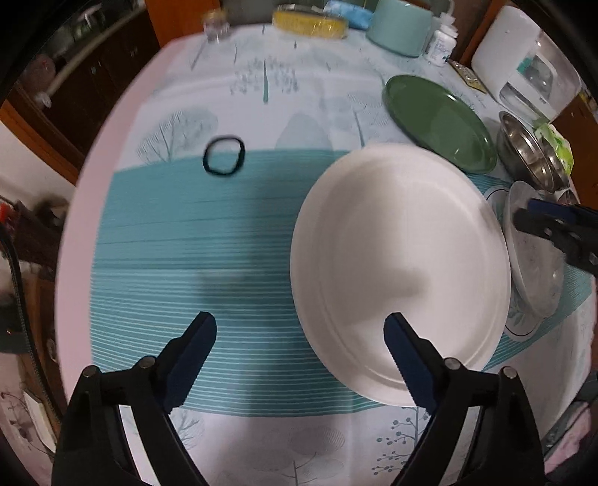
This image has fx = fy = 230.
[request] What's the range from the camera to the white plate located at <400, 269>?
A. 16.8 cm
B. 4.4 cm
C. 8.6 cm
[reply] A. 16.8 cm
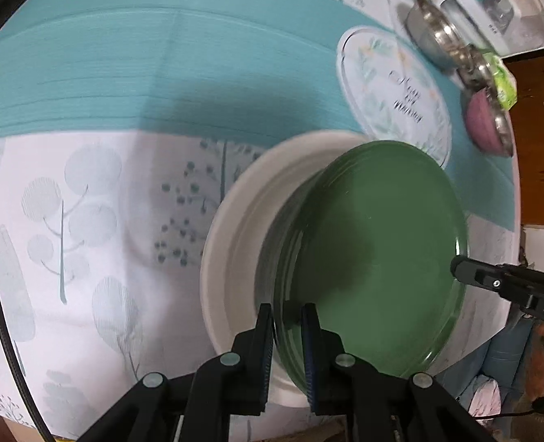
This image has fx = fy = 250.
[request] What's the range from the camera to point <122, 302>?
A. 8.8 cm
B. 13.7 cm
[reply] B. 13.7 cm
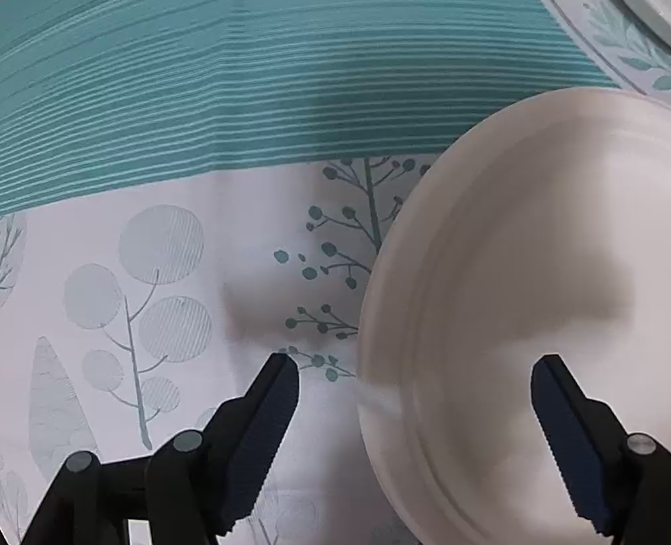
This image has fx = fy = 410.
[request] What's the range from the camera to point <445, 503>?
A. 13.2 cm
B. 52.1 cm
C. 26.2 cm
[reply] A. 13.2 cm
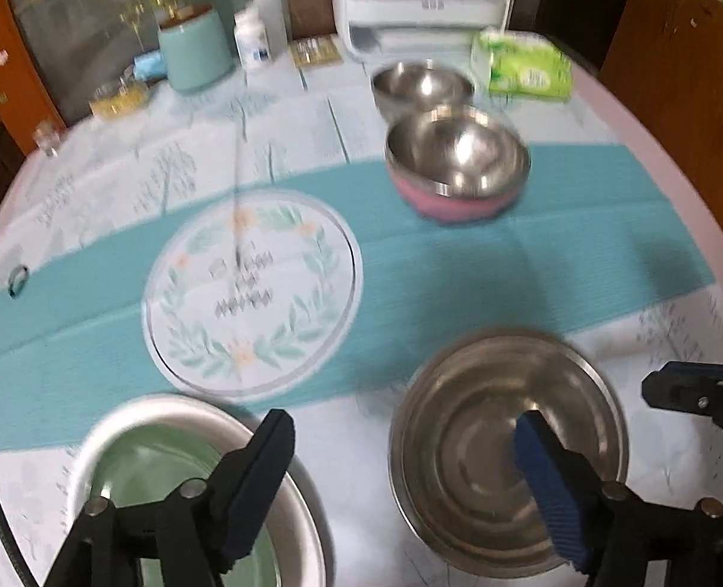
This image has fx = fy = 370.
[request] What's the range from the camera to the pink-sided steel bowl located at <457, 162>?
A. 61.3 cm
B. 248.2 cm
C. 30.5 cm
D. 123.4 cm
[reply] C. 30.5 cm
